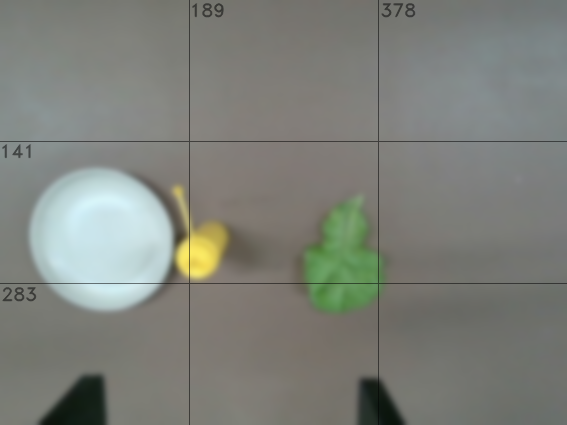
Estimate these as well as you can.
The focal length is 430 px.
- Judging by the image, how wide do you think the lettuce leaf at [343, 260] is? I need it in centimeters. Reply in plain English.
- From the image, the width of the lettuce leaf at [343, 260] is estimated at 9.7 cm.
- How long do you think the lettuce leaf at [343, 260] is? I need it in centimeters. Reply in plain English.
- Along its longest axis, the lettuce leaf at [343, 260] measures 14.1 cm.
